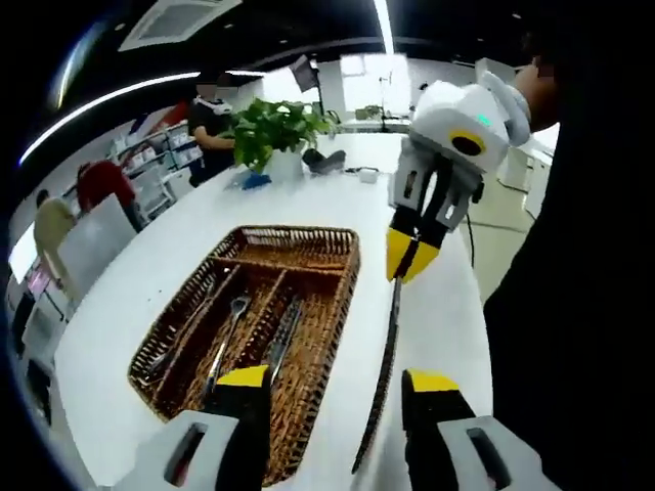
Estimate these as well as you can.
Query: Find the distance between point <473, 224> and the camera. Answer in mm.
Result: Maybe 1727 mm.
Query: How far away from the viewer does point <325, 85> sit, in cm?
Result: Maybe 395 cm.
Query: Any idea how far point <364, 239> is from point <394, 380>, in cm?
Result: My estimate is 26 cm.
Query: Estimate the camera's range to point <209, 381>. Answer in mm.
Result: It's 201 mm away.
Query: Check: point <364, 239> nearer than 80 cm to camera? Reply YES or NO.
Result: YES.
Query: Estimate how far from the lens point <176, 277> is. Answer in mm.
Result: The depth is 373 mm.
